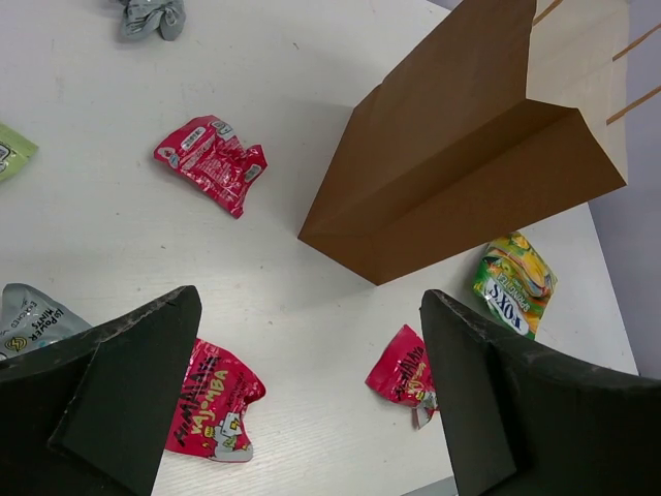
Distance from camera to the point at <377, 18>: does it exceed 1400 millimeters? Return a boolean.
False
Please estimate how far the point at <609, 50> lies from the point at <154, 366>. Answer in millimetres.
About 373 millimeters
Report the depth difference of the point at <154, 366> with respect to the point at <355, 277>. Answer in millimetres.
About -344 millimeters
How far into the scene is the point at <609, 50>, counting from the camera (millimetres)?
About 302 millimeters
